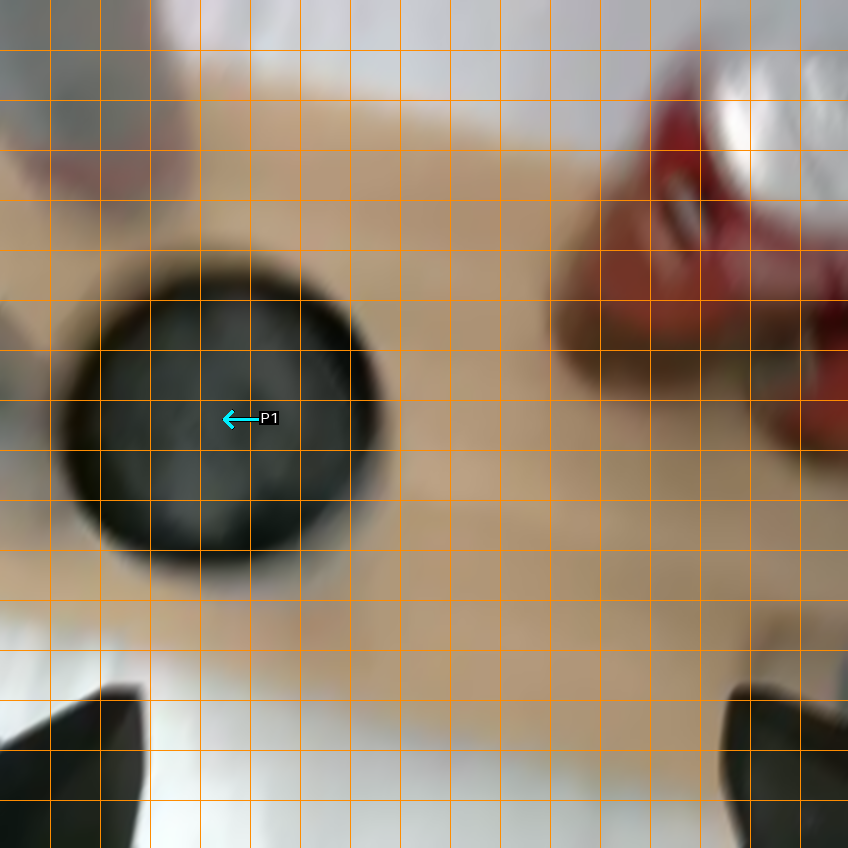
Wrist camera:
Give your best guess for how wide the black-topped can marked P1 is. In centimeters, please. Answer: 5.3 cm
